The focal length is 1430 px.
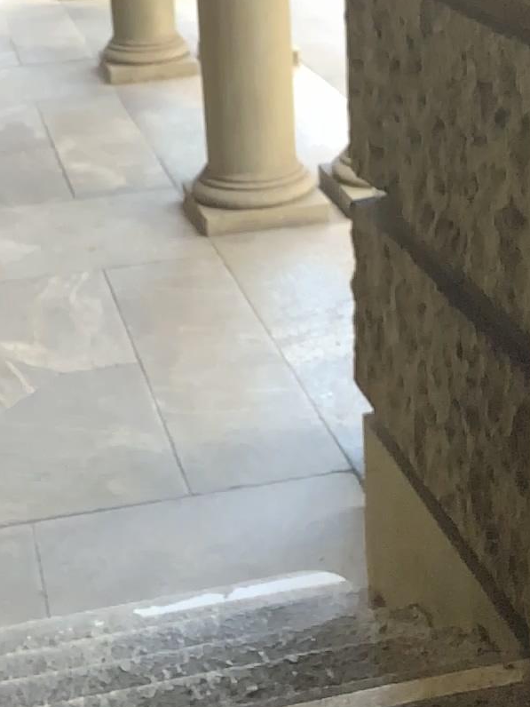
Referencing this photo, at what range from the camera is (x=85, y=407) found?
15.8 ft

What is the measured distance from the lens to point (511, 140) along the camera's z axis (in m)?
2.12

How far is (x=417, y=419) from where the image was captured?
276 cm

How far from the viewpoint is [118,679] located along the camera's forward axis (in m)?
2.63

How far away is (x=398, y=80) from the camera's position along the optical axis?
249cm

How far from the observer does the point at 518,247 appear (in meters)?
2.14

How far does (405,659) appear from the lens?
8.09 feet

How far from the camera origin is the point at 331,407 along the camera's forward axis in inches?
185

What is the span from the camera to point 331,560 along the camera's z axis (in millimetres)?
3855
